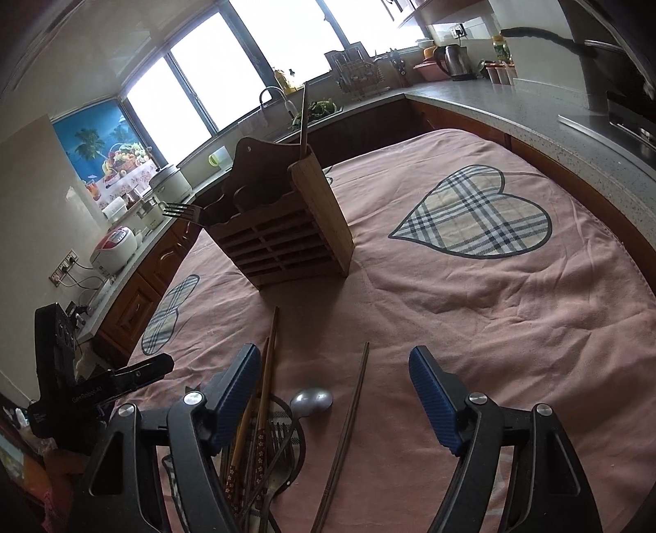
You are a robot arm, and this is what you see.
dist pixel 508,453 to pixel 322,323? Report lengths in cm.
They're about 20.5 cm apart.

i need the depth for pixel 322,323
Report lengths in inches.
10.0 in.

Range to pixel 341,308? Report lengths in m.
0.258 m.

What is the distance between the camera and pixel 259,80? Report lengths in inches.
It's roughly 59.6 in from the lens.

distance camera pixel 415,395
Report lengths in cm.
Pixel 415,395 sits about 16.2 cm away.

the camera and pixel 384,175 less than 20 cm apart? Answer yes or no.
No.

